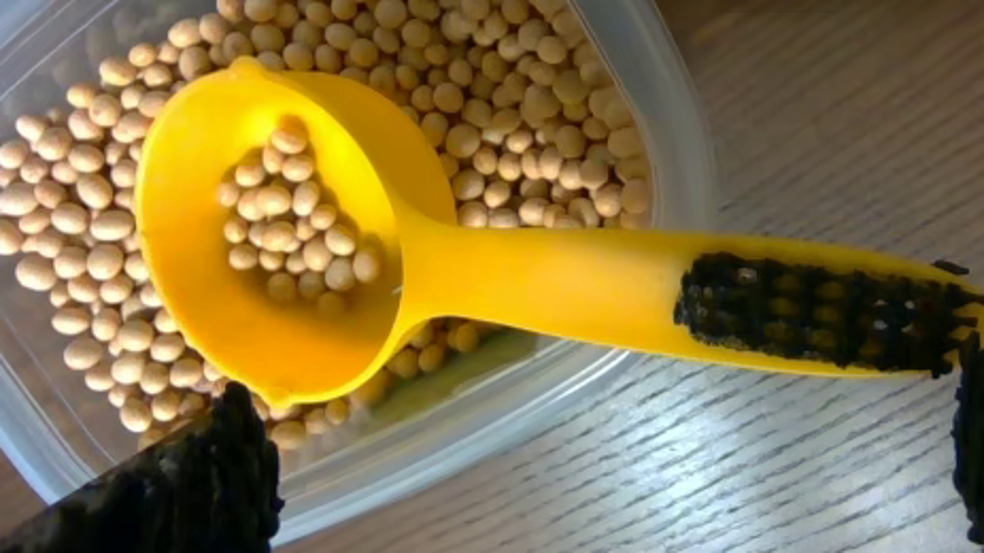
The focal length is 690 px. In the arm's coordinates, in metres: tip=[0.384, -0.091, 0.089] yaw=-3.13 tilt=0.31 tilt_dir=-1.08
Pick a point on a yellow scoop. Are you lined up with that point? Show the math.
Yellow scoop: pixel (574, 283)
Where the gripper would land: (614, 354)
Error right in the image ≈ -0.006 m
Error up in the image ≈ 0.015 m
Image right, in the arm's axes = (cos(yaw), sin(yaw)) = (cos(-3.13), sin(-3.13)) = (-1.000, -0.012)
Image up, in the arm's axes = (-sin(yaw), cos(yaw)) = (0.012, -1.000)
Move = error right * image right + error up * image up = -0.006 * (-1.000, -0.012) + 0.015 * (0.012, -1.000) = (0.006, -0.015) m
Goal = tip + move = (0.384, -0.091) + (0.006, -0.015) = (0.390, -0.106) m
Distance to move = sqrt(0.006^2 + (-0.015)^2) = 0.016 m
Lined up (within 0.02 m)? 0.016 < 0.02, so yes
